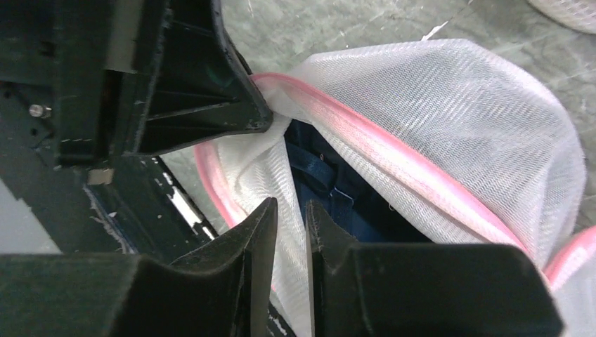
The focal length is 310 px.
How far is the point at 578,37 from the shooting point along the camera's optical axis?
0.603ft

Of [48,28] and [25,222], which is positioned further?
[25,222]

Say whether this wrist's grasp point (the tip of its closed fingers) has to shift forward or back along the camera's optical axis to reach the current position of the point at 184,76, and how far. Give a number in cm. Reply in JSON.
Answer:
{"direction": "back", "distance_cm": 2.4}

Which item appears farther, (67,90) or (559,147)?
(559,147)

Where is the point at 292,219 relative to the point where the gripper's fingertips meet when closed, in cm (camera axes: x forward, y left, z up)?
(4.4, 0.2, -1.4)

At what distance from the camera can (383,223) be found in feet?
0.638

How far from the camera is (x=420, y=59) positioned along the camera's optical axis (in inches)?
6.23

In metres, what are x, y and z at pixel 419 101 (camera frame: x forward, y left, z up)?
(0.161, -0.062, 0.035)

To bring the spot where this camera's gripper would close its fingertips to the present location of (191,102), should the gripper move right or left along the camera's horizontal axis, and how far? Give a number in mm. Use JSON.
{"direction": "left", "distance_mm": 44}

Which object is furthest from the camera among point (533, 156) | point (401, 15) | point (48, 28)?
point (401, 15)

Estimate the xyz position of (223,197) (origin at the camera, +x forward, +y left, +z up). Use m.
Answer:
(0.192, 0.050, -0.019)

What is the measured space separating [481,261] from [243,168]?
0.168m

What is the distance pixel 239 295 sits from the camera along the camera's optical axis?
61 mm

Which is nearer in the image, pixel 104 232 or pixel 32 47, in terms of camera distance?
pixel 32 47

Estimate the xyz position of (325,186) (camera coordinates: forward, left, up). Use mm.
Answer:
(196, -14, -12)

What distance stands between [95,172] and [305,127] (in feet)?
0.396

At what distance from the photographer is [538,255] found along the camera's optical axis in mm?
155

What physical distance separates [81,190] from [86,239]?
1.59 inches

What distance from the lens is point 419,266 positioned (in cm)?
3.3

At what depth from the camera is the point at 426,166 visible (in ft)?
0.439

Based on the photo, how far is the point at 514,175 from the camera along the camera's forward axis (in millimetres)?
152

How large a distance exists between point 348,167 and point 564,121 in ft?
0.381

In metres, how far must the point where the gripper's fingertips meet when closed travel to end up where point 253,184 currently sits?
0.051

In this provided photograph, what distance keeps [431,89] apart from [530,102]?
0.050 meters

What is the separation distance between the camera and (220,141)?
19.0 centimetres

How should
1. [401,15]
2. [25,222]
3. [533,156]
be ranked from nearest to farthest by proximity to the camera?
1. [533,156]
2. [401,15]
3. [25,222]

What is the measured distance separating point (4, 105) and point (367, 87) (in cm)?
29.9
